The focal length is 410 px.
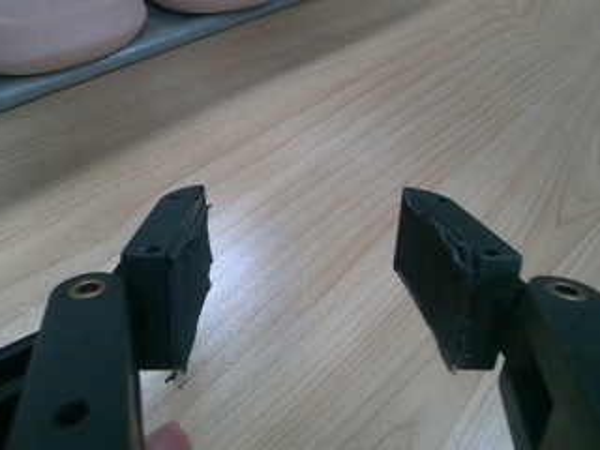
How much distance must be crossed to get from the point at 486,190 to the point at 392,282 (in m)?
0.085

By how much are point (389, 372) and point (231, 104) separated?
0.142 metres

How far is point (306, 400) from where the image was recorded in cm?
14.1

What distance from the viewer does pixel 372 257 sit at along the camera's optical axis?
178 mm

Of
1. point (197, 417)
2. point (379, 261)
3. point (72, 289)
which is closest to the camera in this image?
point (72, 289)

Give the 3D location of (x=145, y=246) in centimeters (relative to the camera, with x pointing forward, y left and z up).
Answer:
(7.9, 3.1, -0.4)

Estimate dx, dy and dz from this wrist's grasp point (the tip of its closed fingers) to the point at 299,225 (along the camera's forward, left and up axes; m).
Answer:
(0.069, -0.001, -0.005)

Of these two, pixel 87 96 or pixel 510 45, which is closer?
pixel 87 96

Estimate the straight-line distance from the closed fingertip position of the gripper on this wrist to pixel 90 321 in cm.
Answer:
5.8

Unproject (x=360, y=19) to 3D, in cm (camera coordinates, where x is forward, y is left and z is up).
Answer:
(27.0, -4.0, 13.6)

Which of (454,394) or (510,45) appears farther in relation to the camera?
(510,45)

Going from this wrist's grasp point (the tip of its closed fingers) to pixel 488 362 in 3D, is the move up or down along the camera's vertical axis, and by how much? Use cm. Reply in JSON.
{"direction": "down", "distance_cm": 3.2}

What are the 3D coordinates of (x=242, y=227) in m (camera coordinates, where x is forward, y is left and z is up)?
(0.169, 0.024, -0.001)

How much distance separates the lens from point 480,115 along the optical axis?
0.252 metres

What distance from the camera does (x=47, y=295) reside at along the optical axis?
135mm

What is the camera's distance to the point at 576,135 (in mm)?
267

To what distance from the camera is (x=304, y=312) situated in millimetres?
157

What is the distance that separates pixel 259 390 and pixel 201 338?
27 mm

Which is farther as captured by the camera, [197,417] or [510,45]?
[510,45]

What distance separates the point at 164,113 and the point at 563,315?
174mm

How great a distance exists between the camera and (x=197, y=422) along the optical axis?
12.8 cm

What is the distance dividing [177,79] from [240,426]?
0.527 ft

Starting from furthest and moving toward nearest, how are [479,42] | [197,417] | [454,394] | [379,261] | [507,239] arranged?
[479,42]
[507,239]
[379,261]
[454,394]
[197,417]

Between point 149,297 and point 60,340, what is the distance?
0.019m

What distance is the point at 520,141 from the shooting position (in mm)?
249

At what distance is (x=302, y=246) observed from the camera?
0.564ft

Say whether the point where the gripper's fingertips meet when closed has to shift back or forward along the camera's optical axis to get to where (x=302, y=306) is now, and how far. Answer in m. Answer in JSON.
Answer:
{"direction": "forward", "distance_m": 0.050}
